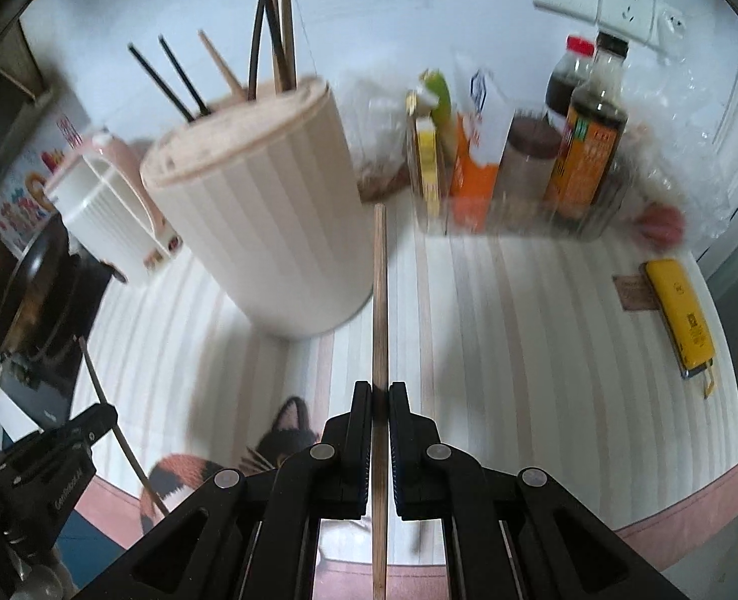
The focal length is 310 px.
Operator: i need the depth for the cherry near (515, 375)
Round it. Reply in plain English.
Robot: I can't find the cherry in this picture.
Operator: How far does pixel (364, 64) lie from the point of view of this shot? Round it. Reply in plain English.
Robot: Depth: 29 cm.
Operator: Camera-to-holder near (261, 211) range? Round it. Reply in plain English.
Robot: Depth: 16 cm.
